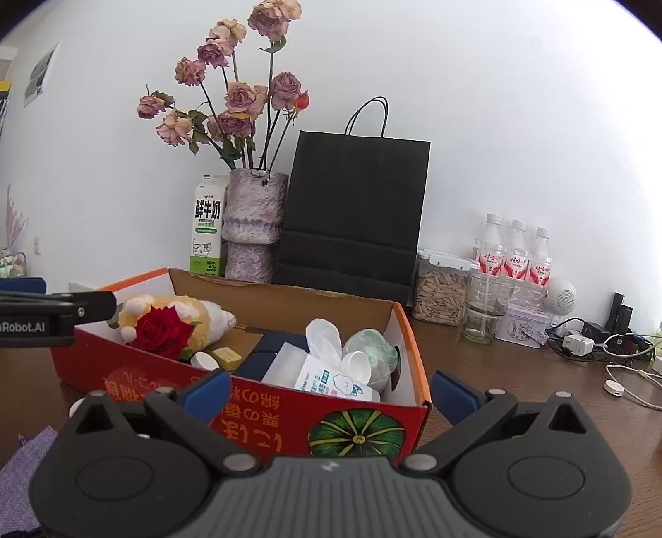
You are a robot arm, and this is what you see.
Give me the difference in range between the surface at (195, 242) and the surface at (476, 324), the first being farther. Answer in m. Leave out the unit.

0.139

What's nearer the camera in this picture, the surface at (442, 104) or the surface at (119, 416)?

surface at (119, 416)

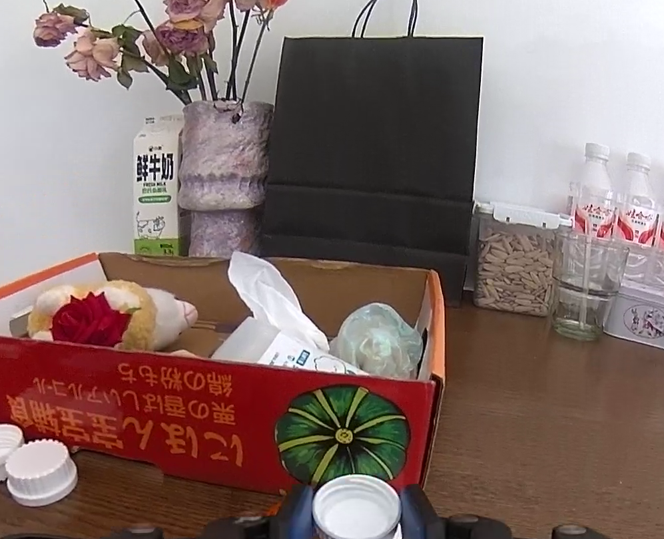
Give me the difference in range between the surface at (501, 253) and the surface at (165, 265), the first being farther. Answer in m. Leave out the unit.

0.105

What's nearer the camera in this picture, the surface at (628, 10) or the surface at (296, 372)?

surface at (296, 372)

